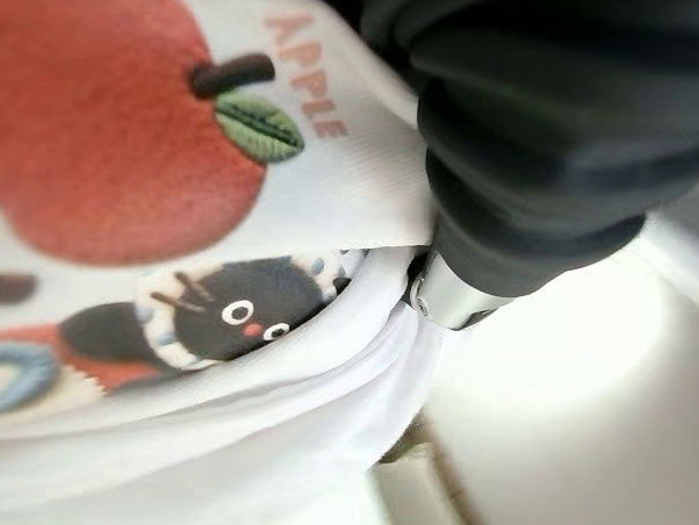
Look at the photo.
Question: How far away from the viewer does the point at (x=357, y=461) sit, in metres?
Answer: 0.136 metres or so.

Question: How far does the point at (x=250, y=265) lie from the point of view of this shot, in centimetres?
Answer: Maybe 7.7 centimetres.

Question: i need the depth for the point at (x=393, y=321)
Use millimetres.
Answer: It's about 112 millimetres away.

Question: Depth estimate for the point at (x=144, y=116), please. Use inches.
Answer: That's 2.0 inches.

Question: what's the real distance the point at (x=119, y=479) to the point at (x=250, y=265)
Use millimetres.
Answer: approx 89 millimetres

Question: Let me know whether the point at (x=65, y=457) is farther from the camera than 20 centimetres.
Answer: No.

